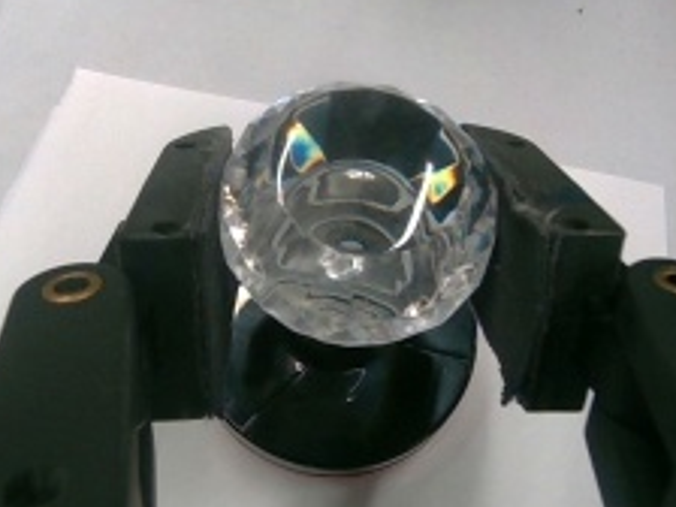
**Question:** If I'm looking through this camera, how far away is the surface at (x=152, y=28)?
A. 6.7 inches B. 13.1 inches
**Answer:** A.

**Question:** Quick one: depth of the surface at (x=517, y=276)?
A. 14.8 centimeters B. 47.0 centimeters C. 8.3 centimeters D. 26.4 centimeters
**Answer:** C.

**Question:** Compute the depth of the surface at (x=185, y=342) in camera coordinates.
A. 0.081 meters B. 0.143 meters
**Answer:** A.

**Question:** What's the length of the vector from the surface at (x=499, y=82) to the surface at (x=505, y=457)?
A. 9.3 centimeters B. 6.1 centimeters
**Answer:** A.

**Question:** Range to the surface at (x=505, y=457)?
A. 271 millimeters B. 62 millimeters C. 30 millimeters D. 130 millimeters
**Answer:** D.

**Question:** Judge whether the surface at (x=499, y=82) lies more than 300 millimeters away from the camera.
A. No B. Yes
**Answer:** A.

